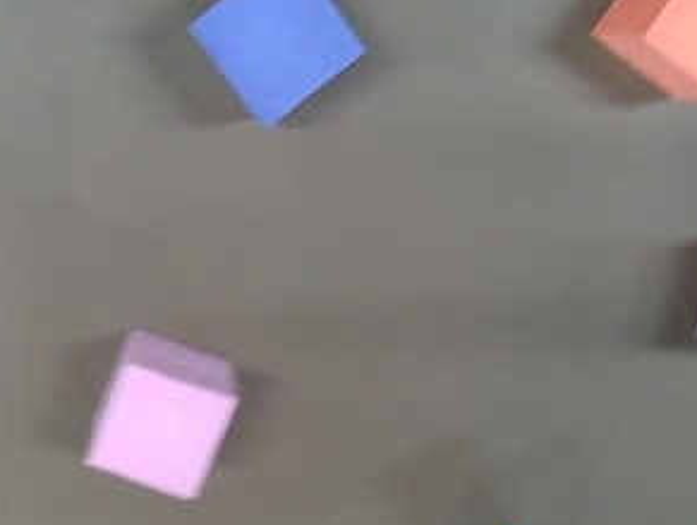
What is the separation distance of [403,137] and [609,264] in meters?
0.145

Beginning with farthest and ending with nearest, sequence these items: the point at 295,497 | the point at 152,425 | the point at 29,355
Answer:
the point at 295,497
the point at 29,355
the point at 152,425

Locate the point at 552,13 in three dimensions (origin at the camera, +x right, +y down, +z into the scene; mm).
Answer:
(107, -132, 521)

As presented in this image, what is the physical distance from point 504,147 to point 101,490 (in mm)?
308

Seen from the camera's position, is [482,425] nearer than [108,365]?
No

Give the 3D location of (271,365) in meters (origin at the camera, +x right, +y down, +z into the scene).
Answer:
(-0.046, 0.061, 0.541)

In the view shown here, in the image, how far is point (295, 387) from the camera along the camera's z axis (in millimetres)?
546

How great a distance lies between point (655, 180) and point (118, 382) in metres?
0.321

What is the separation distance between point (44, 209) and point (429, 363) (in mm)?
240

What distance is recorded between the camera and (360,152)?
52.0 cm

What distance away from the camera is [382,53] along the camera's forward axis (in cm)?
51.0

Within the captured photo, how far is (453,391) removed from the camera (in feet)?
1.850

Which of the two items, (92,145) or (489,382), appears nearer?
(92,145)

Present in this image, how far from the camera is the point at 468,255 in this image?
1.788 ft

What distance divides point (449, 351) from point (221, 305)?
5.41 inches

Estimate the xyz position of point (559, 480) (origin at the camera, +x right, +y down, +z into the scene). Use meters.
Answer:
(0.129, 0.136, 0.590)

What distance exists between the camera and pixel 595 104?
53.7 cm

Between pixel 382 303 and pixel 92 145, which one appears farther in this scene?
pixel 382 303

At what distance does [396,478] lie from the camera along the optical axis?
1.875 feet

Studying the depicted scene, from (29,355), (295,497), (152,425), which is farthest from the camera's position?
(295,497)

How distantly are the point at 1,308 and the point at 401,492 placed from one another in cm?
26.5

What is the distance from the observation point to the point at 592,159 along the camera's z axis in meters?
0.544

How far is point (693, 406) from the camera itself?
1.943 ft
